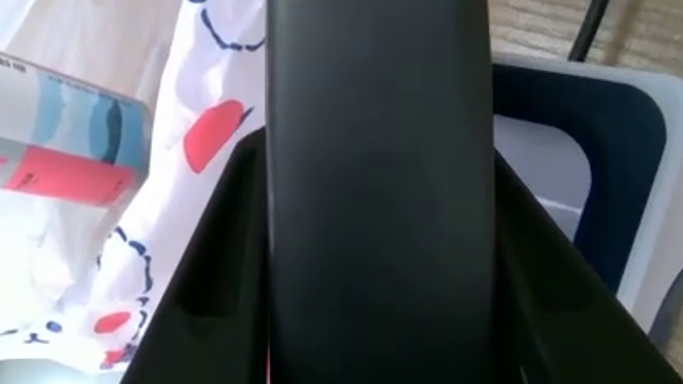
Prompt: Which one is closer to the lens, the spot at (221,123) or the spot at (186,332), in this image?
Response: spot at (186,332)

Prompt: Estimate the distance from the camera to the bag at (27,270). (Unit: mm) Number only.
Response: 293

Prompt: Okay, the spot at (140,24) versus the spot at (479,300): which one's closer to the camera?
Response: spot at (479,300)

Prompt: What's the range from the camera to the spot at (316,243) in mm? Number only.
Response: 85

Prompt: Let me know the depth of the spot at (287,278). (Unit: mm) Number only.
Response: 85

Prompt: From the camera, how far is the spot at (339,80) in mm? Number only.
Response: 85

